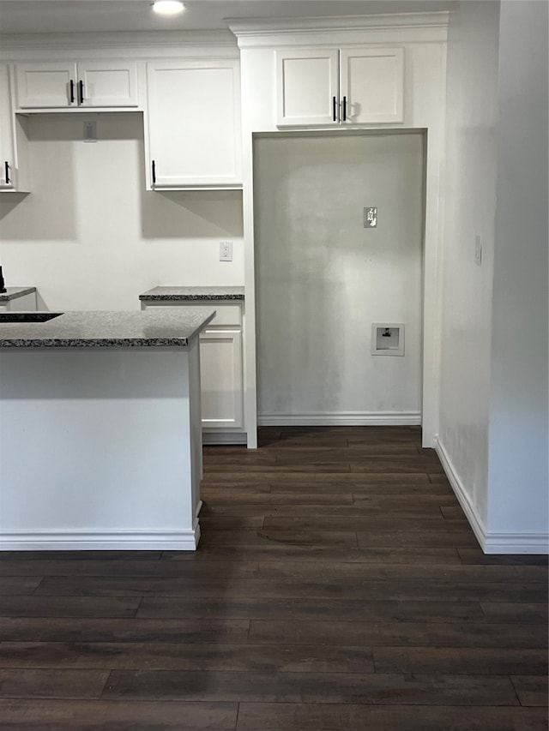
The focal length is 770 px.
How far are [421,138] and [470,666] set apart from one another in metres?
3.14

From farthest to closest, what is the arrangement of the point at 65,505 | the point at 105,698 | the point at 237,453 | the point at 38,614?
the point at 237,453 → the point at 65,505 → the point at 38,614 → the point at 105,698

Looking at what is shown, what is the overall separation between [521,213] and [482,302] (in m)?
0.41

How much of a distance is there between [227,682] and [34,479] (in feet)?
4.08

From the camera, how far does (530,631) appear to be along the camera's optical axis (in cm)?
243

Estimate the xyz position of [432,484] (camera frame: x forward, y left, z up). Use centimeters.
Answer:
(377, -77, -58)

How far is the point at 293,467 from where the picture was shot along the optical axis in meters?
4.06

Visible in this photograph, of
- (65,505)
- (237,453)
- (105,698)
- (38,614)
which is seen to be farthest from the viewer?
(237,453)

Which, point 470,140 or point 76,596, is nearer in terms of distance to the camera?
point 76,596

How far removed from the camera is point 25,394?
2.96m

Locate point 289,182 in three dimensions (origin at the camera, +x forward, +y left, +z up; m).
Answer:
(4.59, -0.09, 1.08)

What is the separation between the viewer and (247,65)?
13.6 feet

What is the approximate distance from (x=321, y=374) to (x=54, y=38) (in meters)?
2.46

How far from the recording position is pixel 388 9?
13.0 ft

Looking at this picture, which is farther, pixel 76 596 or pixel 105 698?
pixel 76 596

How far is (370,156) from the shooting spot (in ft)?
14.9

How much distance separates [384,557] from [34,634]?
1300 mm

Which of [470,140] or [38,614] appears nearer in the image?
[38,614]

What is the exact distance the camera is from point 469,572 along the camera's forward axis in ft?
9.31

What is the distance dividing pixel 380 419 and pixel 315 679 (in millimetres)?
2735

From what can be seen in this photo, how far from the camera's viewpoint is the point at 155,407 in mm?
2963

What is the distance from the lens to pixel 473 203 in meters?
3.27

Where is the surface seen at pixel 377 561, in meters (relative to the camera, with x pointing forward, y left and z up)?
(2.94, -0.39, -0.75)
